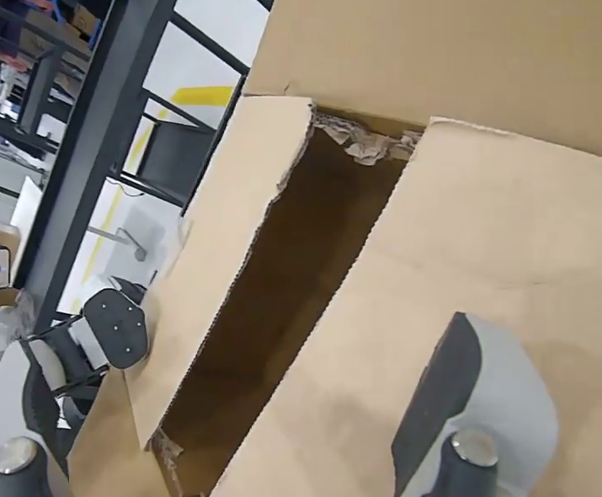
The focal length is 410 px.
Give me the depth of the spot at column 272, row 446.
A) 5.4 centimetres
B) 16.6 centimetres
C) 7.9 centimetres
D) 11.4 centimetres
B)

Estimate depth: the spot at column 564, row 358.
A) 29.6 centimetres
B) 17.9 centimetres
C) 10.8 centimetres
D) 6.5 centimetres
C)

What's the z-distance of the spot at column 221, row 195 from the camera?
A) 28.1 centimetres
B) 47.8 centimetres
A)

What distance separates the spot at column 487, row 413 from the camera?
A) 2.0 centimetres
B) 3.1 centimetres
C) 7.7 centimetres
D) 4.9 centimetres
C)

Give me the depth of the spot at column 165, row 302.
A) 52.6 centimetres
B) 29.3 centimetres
B)

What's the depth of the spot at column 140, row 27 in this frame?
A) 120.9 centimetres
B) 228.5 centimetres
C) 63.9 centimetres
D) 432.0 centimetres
C)

